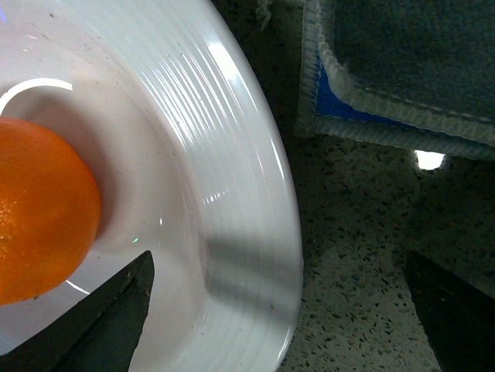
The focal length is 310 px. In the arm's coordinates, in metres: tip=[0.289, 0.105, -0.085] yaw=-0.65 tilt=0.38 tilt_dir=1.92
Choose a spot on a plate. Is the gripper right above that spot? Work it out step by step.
Plate: at (165, 114)
Going straight down, the gripper lands at: (271, 258)
Error right in the picture ≈ -0.027 m
Error up in the picture ≈ 0.046 m
Picture right, in the arm's axes = (cos(yaw), sin(yaw)) = (cos(-0.65), sin(-0.65)) = (0.796, -0.605)
Picture up, in the arm's axes = (-sin(yaw), cos(yaw)) = (0.605, 0.796)
Move = error right * picture right + error up * picture up = -0.027 * (0.796, -0.605) + 0.046 * (0.605, 0.796) = (0.006, 0.053) m
Target = tip + move = (0.289, 0.105) + (0.006, 0.053) = (0.295, 0.158) m
Length of the move = sqrt(0.006^2 + 0.053^2) = 0.053 m
Lined up (within 0.02 m)? 0.053 >= 0.02, so no
